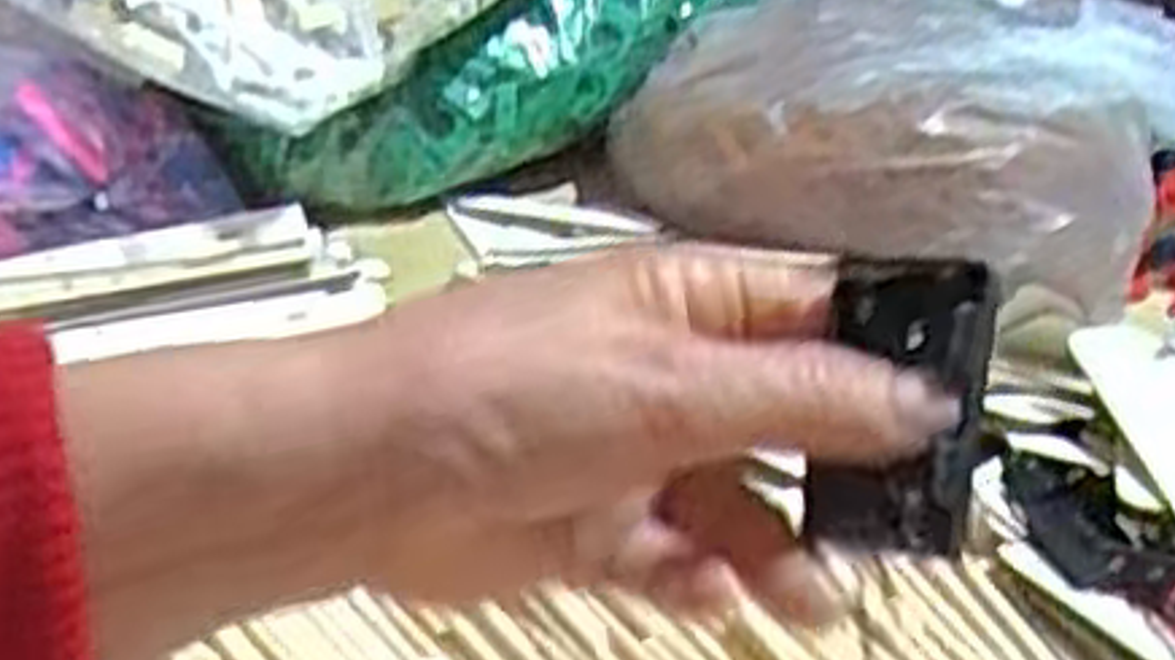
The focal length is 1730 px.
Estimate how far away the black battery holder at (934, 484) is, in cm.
33.6
